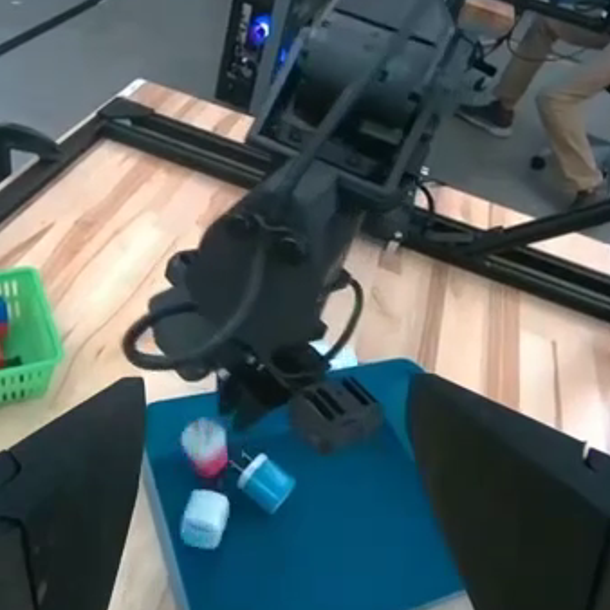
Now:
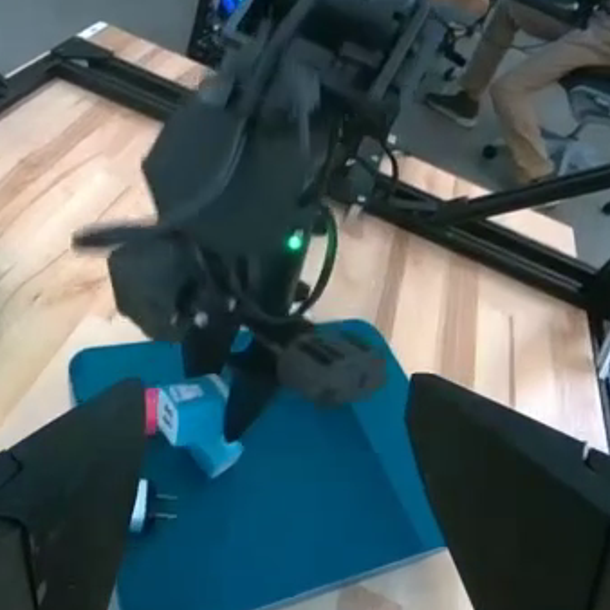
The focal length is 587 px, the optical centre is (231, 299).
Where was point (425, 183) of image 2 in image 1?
[460, 212]
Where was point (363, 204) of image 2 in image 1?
[400, 240]
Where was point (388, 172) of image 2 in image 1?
[424, 205]
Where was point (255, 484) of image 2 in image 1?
[312, 521]
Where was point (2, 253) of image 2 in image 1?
[68, 310]
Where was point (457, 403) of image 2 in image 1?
on the gripper
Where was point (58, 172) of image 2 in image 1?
[111, 229]
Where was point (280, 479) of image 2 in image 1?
[336, 514]
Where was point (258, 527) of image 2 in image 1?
[318, 562]
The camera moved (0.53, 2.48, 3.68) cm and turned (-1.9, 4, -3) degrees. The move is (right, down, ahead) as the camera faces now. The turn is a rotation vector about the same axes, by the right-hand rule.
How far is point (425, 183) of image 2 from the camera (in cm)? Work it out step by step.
Match in image 1: (460, 212)
Lens distortion: small
Without the rotation = (460, 212) rotated by (1.9, -4, 3) degrees = (420, 205)
Shift in y = 205 - 183 = 22 px
Pixels from centre = 205 - 299 = -94 px
Depth = (focal length * move down - pixels from centre * move ahead) / shift = (587 * 2.48 - (-94) * 3.68) / 22 = (1455.76 - (-345.92)) / 22 = 1801.68 / 22 = 81.9 cm
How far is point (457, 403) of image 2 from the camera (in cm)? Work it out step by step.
Match in image 1: it moves with the camera, so can't triangulate
Depth by eye ~ 8.9 cm
